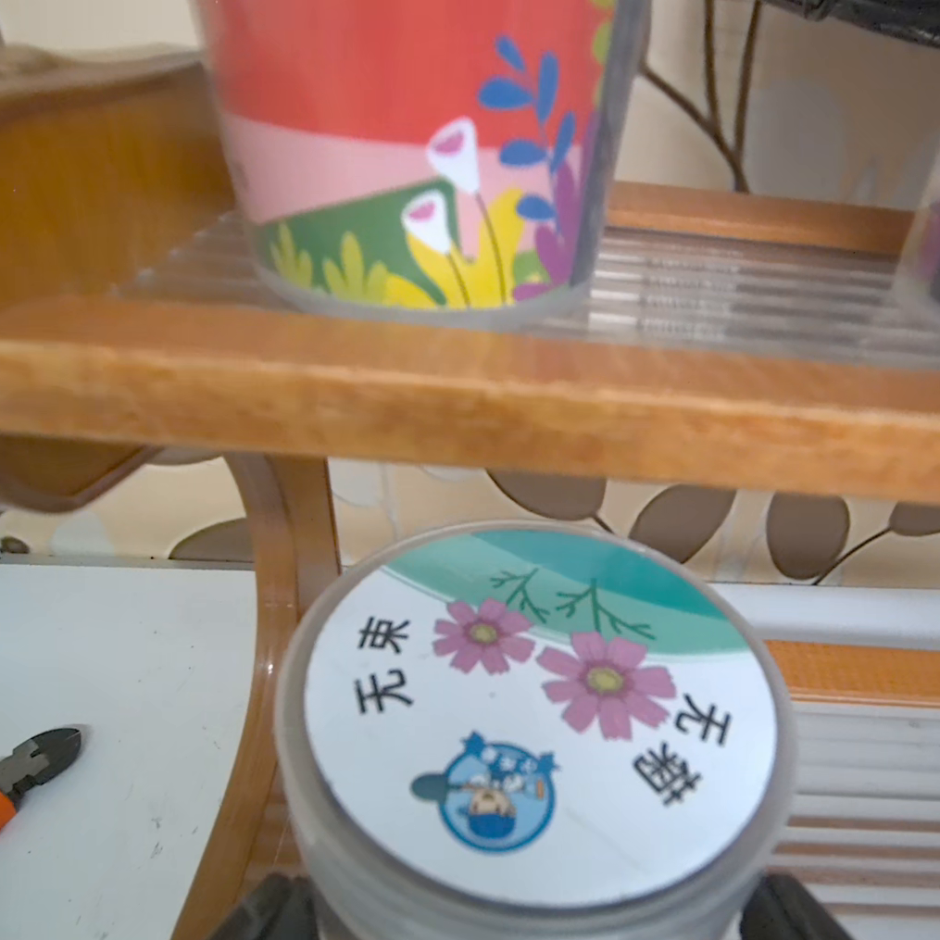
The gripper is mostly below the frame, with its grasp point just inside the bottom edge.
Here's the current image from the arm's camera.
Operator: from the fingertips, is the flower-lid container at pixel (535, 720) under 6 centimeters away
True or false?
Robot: True.
